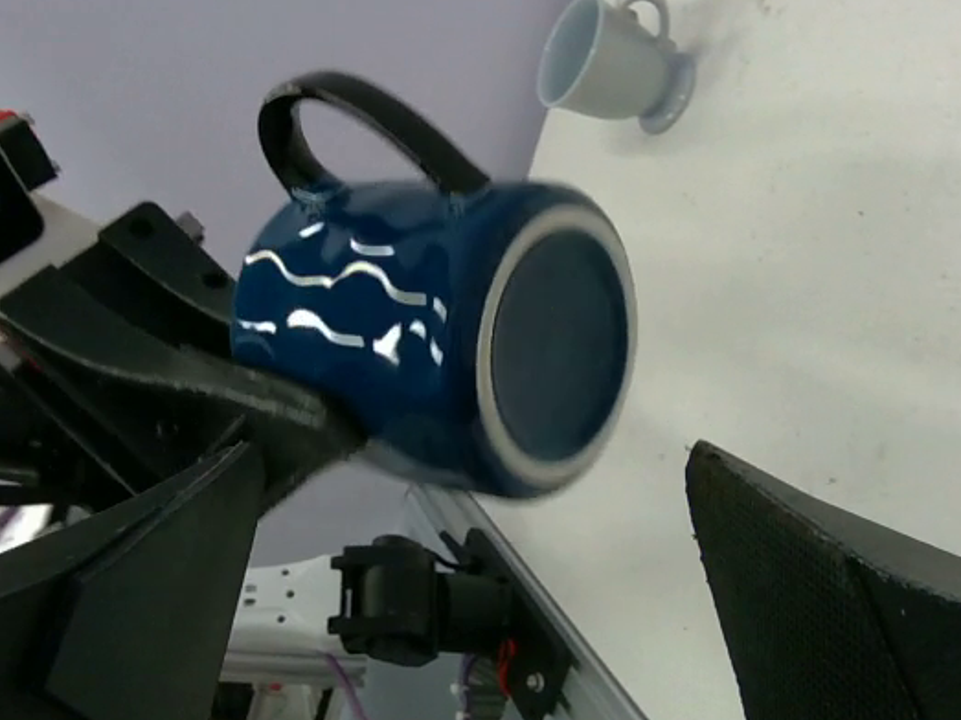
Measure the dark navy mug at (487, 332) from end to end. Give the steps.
Actual size ≈ 10.4 cm
Endpoints: (270, 220), (622, 403)
Size in pixels = √((622 - 270)² + (403 - 220)²) = 397 px
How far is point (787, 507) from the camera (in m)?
0.102
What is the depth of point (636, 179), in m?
0.586
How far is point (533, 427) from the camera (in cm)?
16.7
